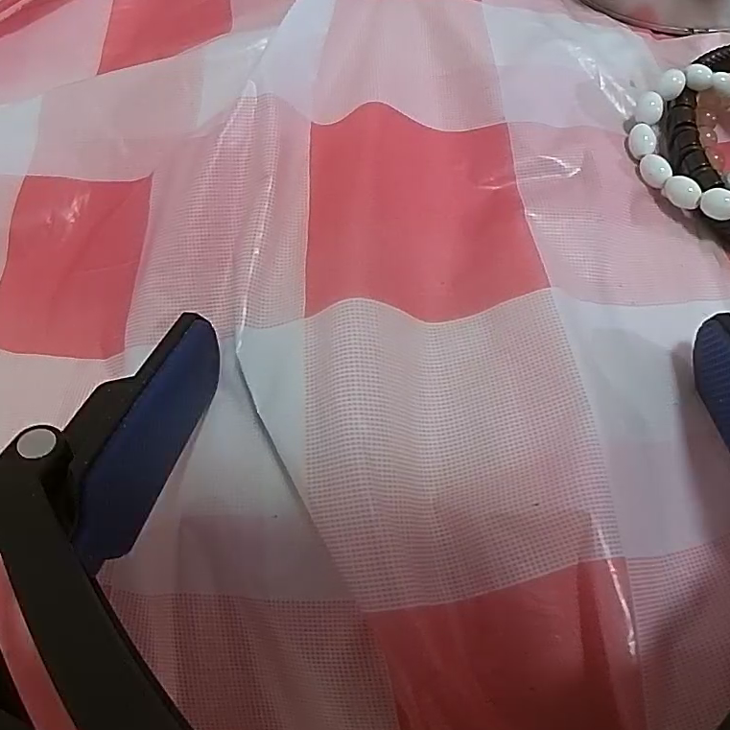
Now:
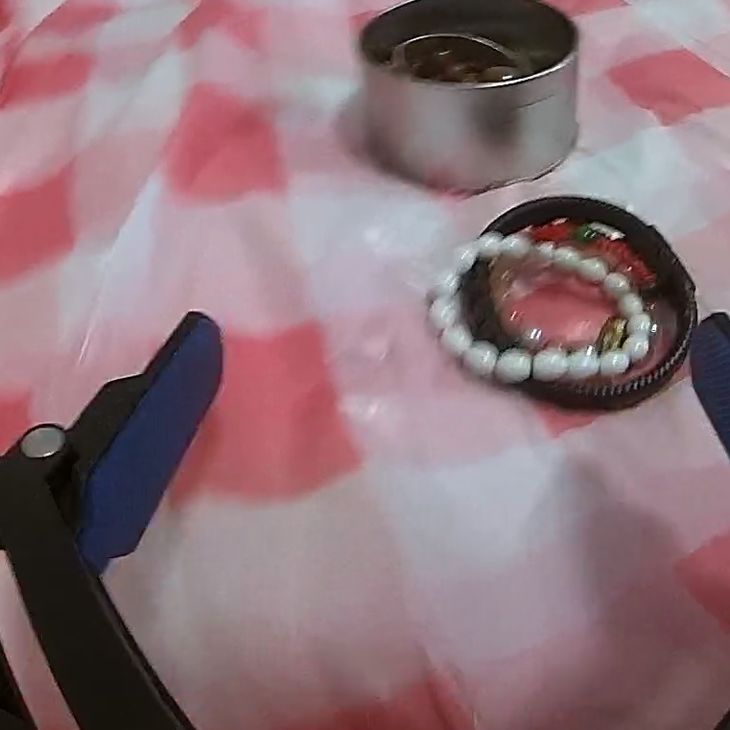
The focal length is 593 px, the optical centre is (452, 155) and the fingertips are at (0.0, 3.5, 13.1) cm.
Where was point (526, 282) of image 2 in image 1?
[727, 130]
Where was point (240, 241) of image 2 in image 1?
[424, 34]
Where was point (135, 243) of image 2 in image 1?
[304, 24]
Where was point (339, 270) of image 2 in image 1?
[530, 80]
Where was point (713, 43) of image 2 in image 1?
out of view
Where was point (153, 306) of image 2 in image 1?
[318, 86]
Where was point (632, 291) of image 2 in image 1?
out of view
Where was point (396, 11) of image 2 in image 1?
out of view
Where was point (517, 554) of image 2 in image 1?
[704, 421]
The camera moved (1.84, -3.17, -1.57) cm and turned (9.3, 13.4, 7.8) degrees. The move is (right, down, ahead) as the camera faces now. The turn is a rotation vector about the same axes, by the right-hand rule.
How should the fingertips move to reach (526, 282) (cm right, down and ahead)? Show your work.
Match in image 1: (727, 130)
Lens distortion: too large to triangulate
Estimated depth ≈ 19.7 cm
Right of the camera = (x − centre x) × depth ÷ focal length = (526 − 452) × 19.7 ÷ 593 = 2.5 cm
Down from the camera = (y − centre y) × depth ÷ focal length = (282 − 155) × 19.7 ÷ 593 = 4.2 cm
Offset = (right, down, depth) − fingertips = (2.5, 4.2, 19.7) − (0.0, 3.5, 13.1) = (2.5, 0.7, 6.6) cm
Would closing now pinch that exact spot? no
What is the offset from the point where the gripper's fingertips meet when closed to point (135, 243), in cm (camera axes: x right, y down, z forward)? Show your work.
Match in image 1: (304, 24)
Lens distortion: too large to triangulate
Estimated depth ≈ 16.0 cm
Right of the camera ≈ -9.6 cm
Down from the camera ≈ 2.7 cm
Offset = (right, down, depth) − fingertips = (-9.6, 2.7, 16.0) − (0.0, 3.5, 13.1) = (-9.6, -0.8, 2.9) cm
Would closing now pinch that exact spot? no
